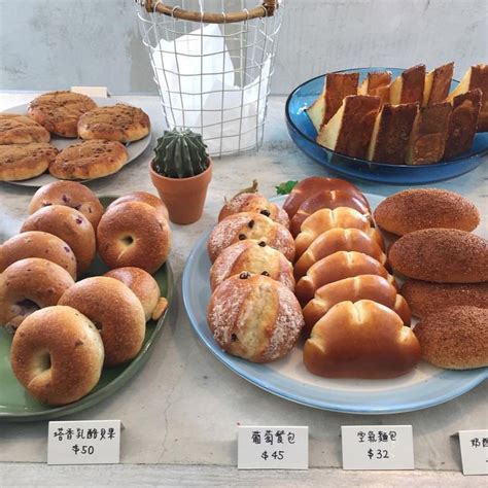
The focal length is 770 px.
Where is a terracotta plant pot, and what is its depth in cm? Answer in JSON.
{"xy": [183, 194], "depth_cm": 99.7}
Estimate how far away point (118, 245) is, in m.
0.870
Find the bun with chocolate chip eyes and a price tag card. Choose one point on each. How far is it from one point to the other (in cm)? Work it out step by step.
Bun with chocolate chip eyes: at (254, 317), depth ≈ 76.9 cm
Price tag card: at (84, 442), depth ≈ 74.5 cm
Difference across the image ≈ 20.4 cm
Depth difference = 76.9 − 74.5 = 2.4 cm
Straight-line distance = √(difference across the image² + depth difference²) = √(20.4² + 2.4²) = 20.5 cm
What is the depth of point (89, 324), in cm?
73.9
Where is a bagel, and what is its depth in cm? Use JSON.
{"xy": [57, 355], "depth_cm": 71.5}
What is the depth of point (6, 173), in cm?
108.7
